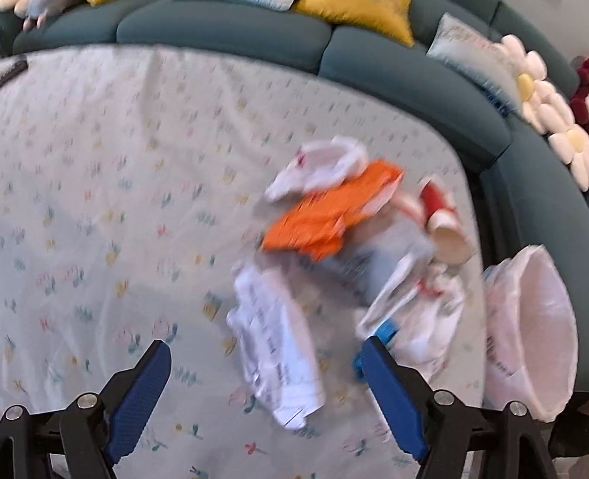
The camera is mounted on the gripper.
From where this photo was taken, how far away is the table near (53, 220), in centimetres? 20.8 cm
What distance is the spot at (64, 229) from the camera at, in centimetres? 20.7 cm
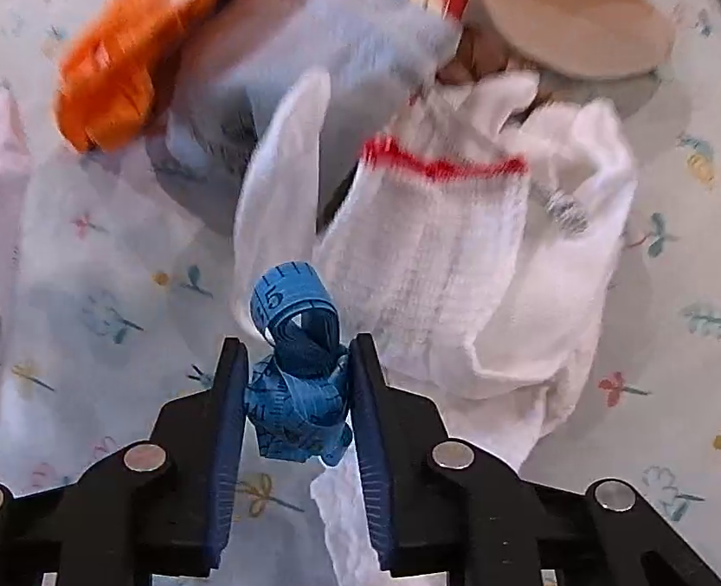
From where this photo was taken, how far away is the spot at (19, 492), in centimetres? 16.0 cm
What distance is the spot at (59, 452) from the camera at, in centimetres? 16.2 cm
